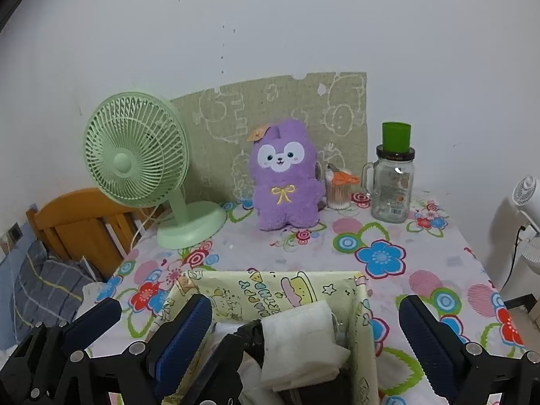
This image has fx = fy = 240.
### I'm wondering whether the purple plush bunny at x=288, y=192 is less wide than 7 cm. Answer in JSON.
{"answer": false}

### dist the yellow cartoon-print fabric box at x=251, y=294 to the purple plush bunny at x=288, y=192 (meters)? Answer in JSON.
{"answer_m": 0.241}

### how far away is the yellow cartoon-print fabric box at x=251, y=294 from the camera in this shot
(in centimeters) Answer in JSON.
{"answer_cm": 24.8}

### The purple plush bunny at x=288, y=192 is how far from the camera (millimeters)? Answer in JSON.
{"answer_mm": 443}

